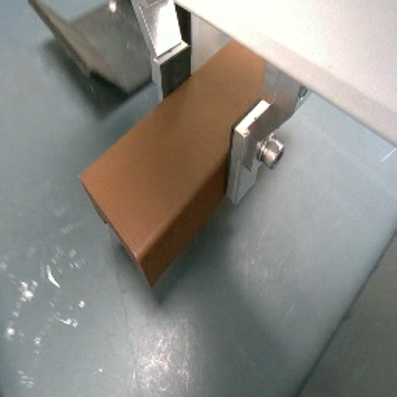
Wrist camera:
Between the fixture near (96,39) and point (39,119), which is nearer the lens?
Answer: point (39,119)
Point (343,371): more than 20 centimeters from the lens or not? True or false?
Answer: false
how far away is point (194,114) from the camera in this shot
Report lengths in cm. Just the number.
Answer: 12.8
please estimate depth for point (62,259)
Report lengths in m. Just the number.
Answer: 0.157
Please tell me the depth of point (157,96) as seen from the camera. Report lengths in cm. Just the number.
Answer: 22.2
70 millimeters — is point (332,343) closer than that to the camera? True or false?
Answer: false
